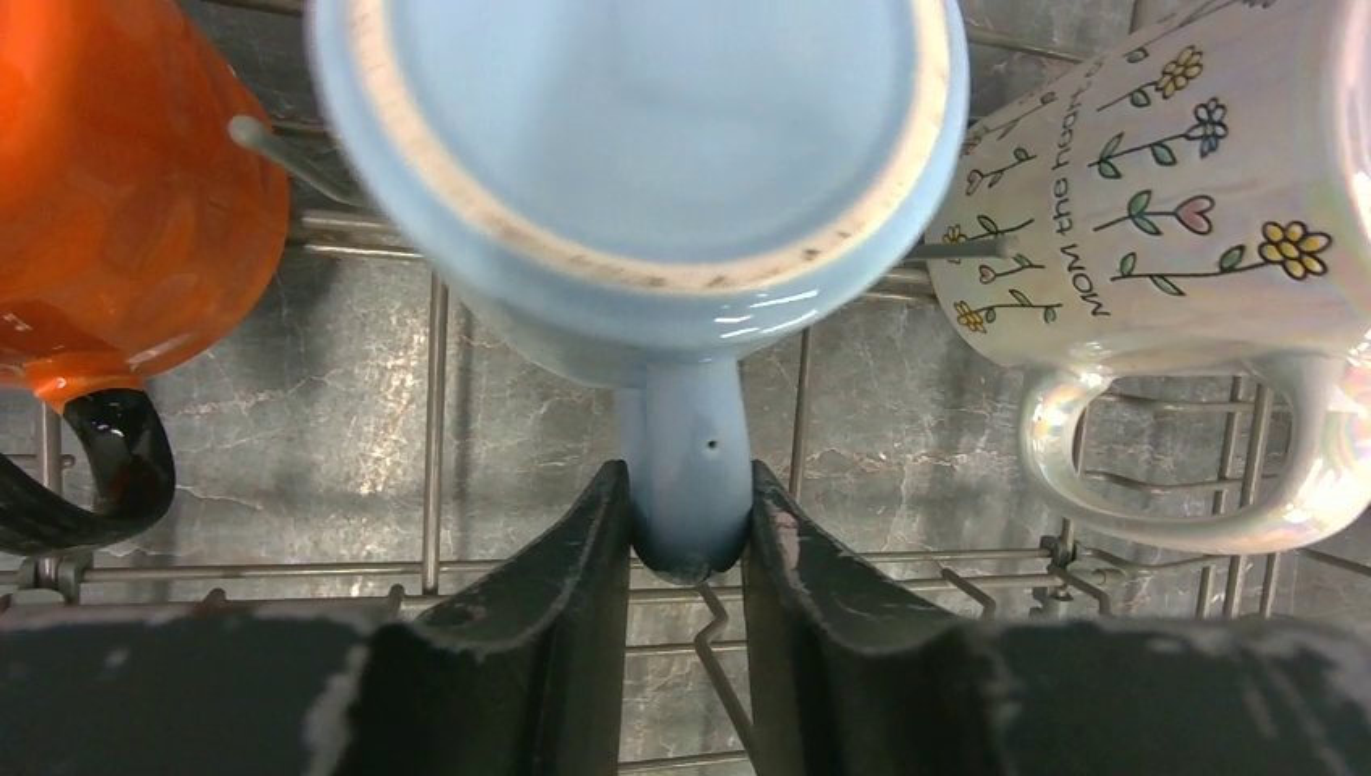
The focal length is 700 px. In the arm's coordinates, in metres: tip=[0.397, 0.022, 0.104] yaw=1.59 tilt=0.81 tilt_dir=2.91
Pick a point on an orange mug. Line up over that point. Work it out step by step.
Orange mug: at (144, 209)
Where the gripper would land: (687, 477)
Offset right in the picture ≈ -0.090 m
Offset up in the picture ≈ 0.051 m
Picture right, in the arm's axes = (cos(yaw), sin(yaw)) = (cos(1.59), sin(1.59)) = (-0.019, 1.000)
Picture up, in the arm's axes = (-sin(yaw), cos(yaw)) = (-1.000, -0.019)
Move = offset right × picture right + offset up × picture up = -0.090 × (-0.019, 1.000) + 0.051 × (-1.000, -0.019) = (-0.049, -0.091) m
Goal = tip + move = (0.397, 0.022) + (-0.049, -0.091) = (0.348, -0.069) m
Distance to move = √((-0.049)² + (-0.091)²) = 0.103 m
Lined up to begin with (within 0.02 m)? 0.103 ≥ 0.02, so no
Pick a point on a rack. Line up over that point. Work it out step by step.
Rack: at (1072, 569)
Where the gripper would land: (687, 477)
Offset right in the picture ≈ 0.153 m
Offset up in the picture ≈ -0.056 m
Picture right, in the arm's axes = (cos(yaw), sin(yaw)) = (cos(1.59), sin(1.59)) = (-0.019, 1.000)
Picture up, in the arm's axes = (-sin(yaw), cos(yaw)) = (-1.000, -0.019)
Move = offset right × picture right + offset up × picture up = 0.153 × (-0.019, 1.000) + (-0.056) × (-1.000, -0.019) = (0.053, 0.154) m
Goal = tip + move = (0.397, 0.022) + (0.053, 0.154) = (0.450, 0.176) m
Distance to move = √(0.053² + 0.154²) = 0.163 m
Lined up to begin with (within 0.02 m)? 0.163 ≥ 0.02, so no
